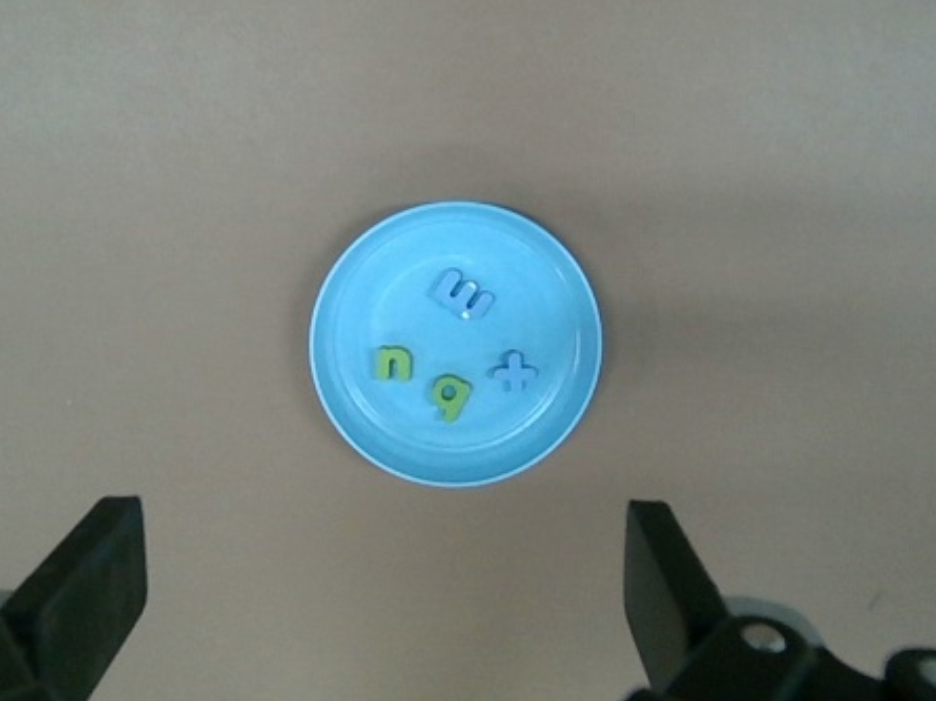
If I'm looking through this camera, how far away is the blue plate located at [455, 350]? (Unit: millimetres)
576 millimetres
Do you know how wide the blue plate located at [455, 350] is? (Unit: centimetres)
19.8 centimetres
